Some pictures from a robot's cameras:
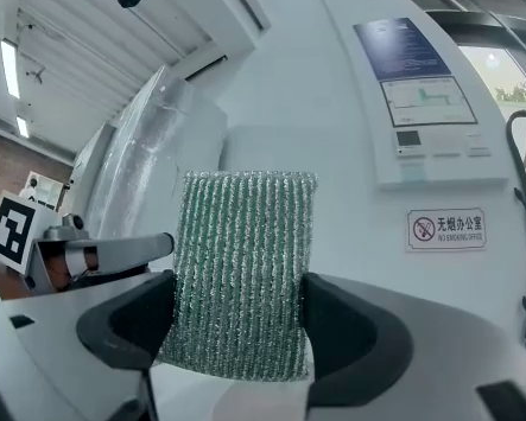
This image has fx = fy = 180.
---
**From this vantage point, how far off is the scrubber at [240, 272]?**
90mm

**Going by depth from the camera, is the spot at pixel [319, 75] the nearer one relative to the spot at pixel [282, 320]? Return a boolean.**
False

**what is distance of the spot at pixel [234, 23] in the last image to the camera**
739mm

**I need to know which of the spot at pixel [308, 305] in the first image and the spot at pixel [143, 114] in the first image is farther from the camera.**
The spot at pixel [143, 114] in the first image

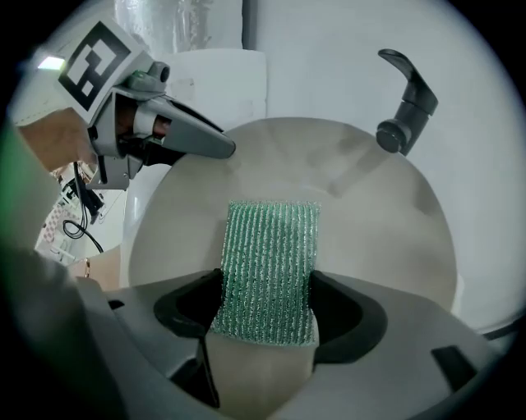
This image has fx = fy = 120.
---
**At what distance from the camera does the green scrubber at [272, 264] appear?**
86mm

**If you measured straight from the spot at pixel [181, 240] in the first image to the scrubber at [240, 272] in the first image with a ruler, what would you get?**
38mm

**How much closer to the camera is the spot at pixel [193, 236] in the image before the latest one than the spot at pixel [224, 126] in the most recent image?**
221mm

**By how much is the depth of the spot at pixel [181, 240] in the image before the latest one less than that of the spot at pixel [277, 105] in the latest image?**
241mm

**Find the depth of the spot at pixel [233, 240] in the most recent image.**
95mm

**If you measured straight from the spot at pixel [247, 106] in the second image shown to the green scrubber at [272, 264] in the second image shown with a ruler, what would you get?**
425mm

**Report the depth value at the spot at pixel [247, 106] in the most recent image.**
312mm

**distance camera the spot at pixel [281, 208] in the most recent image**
100mm

